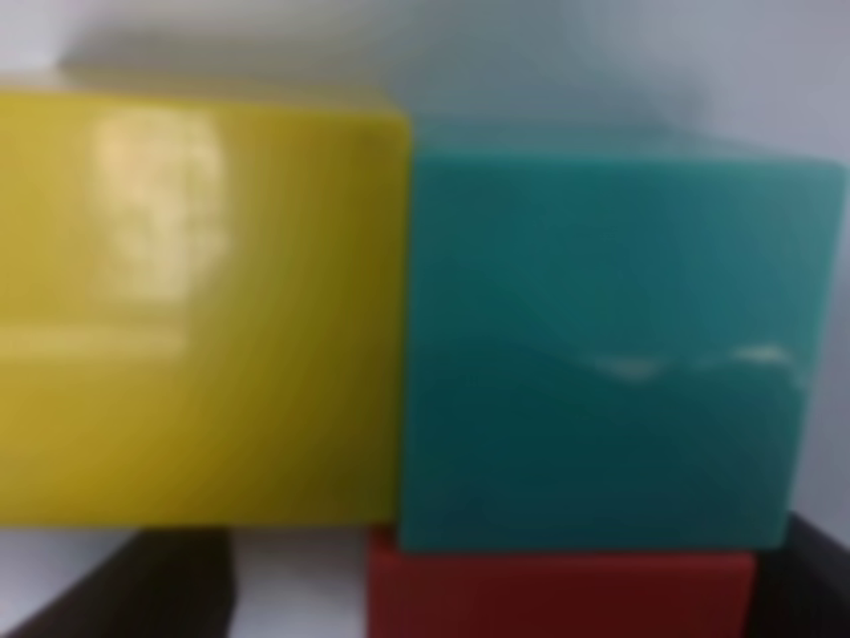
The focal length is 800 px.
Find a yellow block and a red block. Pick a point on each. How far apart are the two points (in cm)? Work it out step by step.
Yellow block: pixel (201, 307), depth ≈ 8.1 cm
Red block: pixel (559, 592), depth ≈ 9.2 cm
Difference across the image ≈ 5.0 cm
Depth difference = 9.2 − 8.1 = 1.1 cm
Total distance = √(difference across the image² + depth difference²) = √(5.0² + 1.1²) = 5.1 cm
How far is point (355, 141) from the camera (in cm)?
7.7
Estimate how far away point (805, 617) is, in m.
0.108
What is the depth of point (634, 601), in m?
0.093
